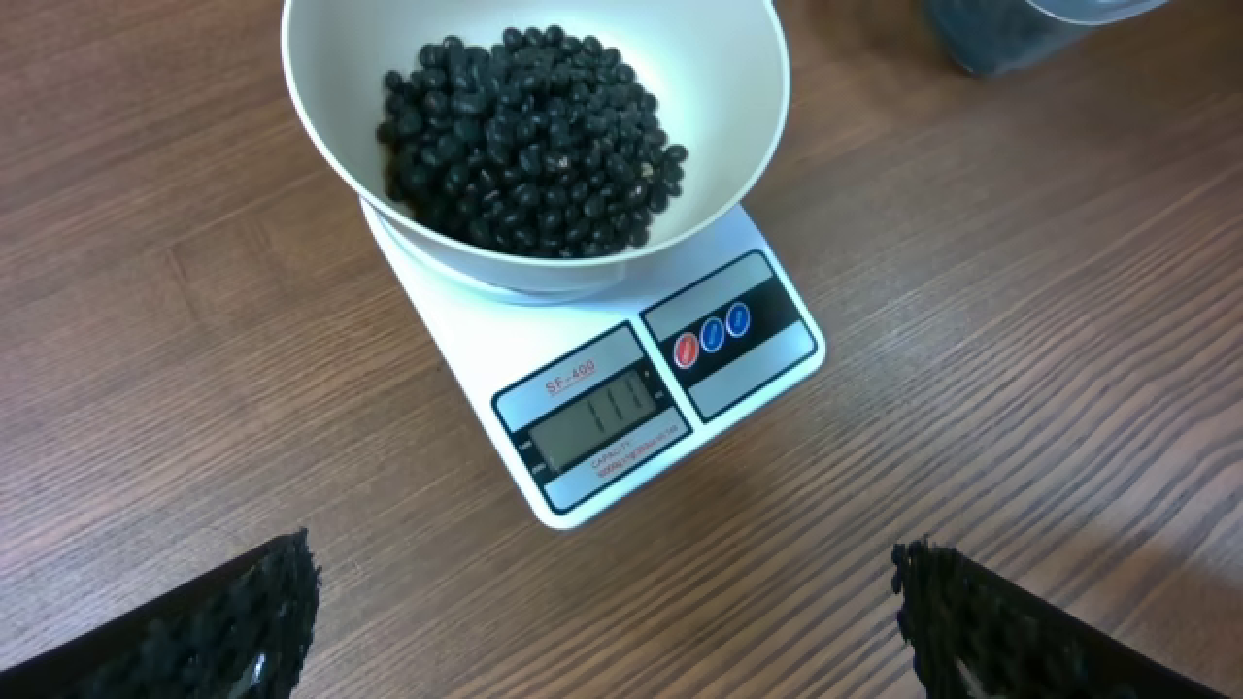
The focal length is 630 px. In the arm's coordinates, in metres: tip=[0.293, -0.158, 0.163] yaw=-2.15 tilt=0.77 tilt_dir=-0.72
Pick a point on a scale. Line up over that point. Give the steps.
Scale: at (760, 249)
Spot straight below the gripper: (564, 557)
Gap right in the picture: about 0.084 m
Gap up in the picture: about 0.136 m
Picture right, in the arm's axes = (cos(yaw), sin(yaw)) = (cos(-2.15), sin(-2.15)) = (-0.547, -0.837)
Picture up, in the arm's axes = (-sin(yaw), cos(yaw)) = (0.837, -0.547)
Move = gap right * picture right + gap up * picture up = 0.084 * (-0.547, -0.837) + 0.136 * (0.837, -0.547) = (0.068, -0.145) m
Goal = tip + move = (0.293, -0.158) + (0.068, -0.145) = (0.361, -0.303) m
Distance to move = sqrt(0.068^2 + (-0.145)^2) = 0.160 m
Lined up to begin with (within 0.02 m)? 0.160 >= 0.02, so no
